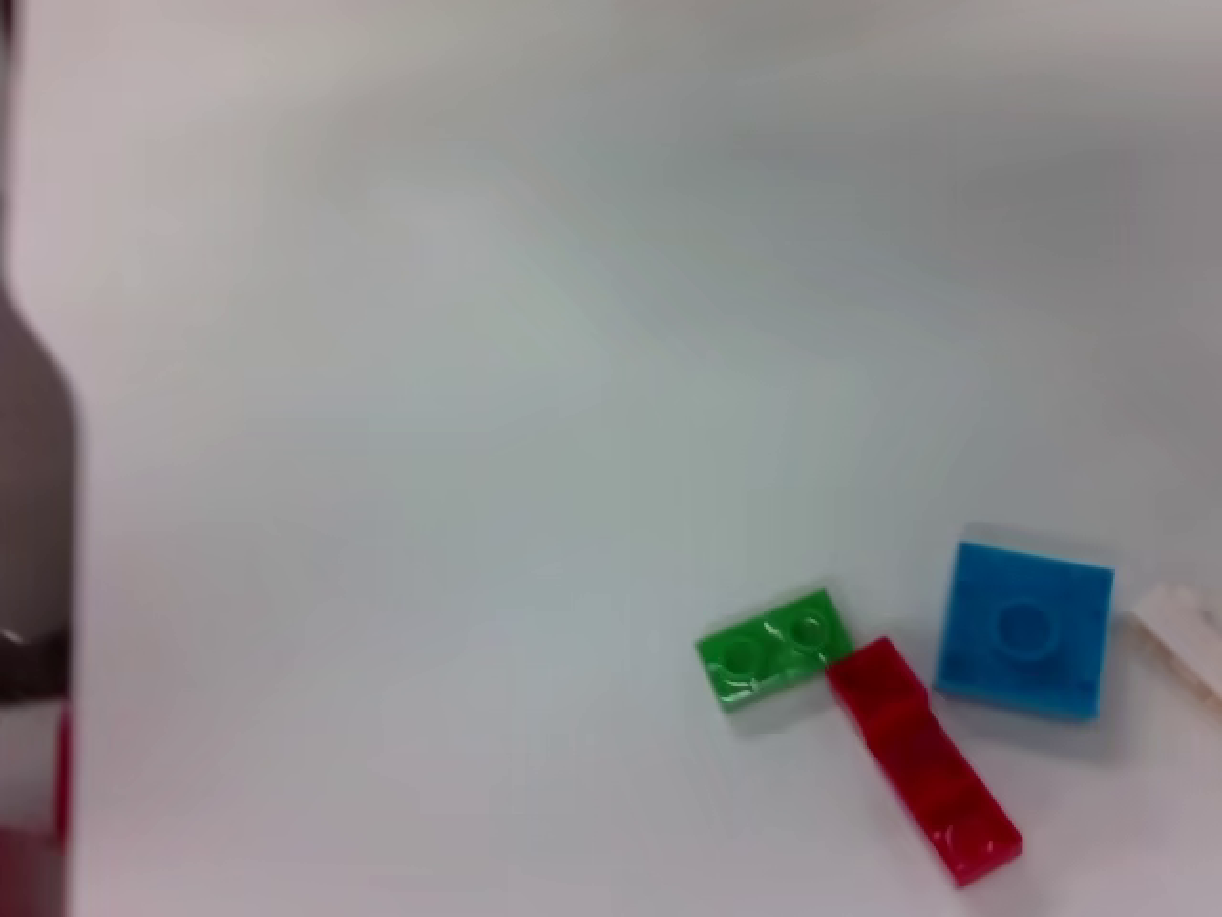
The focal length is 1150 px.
(1) In the camera image, the blue block at <1024, 639> is present on which side of the small green block at <787, 644>: left or right?
Solution: right
(2) To slide the blue block at <1024, 639> toward the centre of the photo, which side of it should you push on, left or right?
Solution: right
